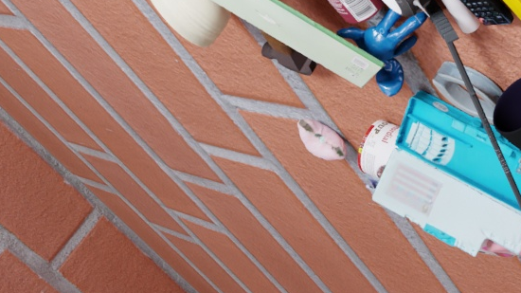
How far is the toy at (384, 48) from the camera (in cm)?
111.5
